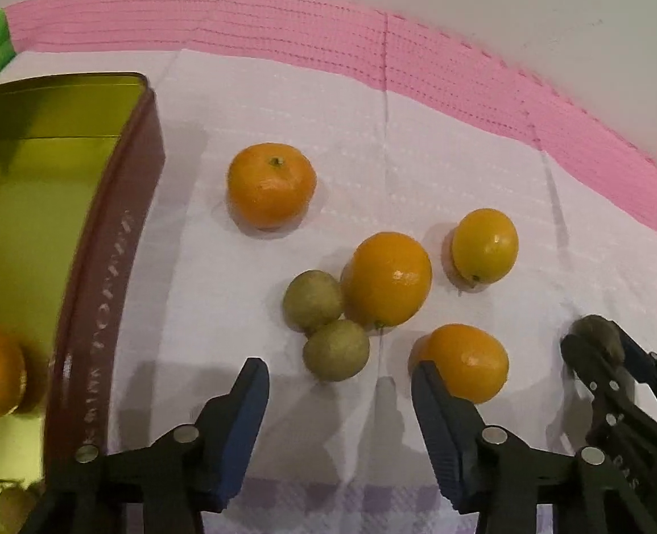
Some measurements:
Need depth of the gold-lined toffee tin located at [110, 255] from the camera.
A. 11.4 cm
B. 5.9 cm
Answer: A
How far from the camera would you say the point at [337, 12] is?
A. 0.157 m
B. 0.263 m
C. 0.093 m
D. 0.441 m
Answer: B
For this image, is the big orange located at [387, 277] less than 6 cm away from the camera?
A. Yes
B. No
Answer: B
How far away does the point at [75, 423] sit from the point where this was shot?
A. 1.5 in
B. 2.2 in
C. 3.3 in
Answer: C
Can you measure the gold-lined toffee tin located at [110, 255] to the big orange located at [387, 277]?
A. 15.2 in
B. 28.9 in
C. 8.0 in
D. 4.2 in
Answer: D
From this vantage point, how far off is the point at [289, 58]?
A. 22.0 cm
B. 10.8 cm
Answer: A
